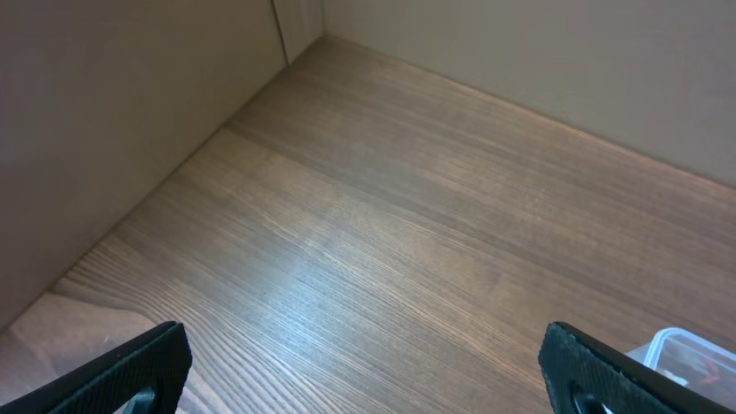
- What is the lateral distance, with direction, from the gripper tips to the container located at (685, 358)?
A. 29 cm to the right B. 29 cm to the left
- A
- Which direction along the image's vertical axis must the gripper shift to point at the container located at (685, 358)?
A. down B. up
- A
